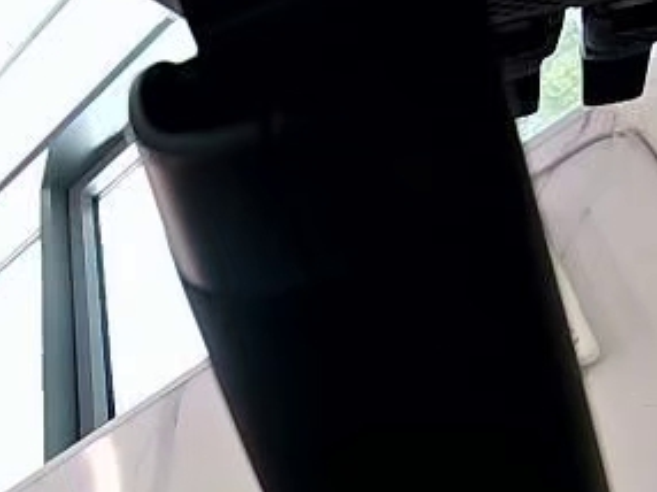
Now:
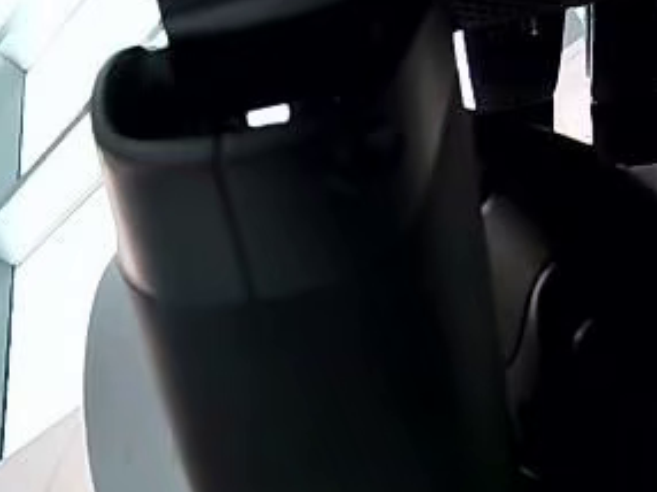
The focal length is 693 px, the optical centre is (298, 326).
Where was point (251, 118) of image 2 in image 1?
moved
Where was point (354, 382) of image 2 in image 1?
moved
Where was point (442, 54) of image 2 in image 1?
on the gripper
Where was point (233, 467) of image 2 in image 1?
on the gripper
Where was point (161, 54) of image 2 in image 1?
on the gripper
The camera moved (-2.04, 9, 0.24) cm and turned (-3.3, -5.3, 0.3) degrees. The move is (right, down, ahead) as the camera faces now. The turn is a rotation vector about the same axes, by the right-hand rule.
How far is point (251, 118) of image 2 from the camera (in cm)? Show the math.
Match in image 1: it moved, so can't triangulate
Estimated depth ≈ 5.0 cm
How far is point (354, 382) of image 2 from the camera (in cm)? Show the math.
Match in image 1: it moved, so can't triangulate
Estimated depth ≈ 5.2 cm
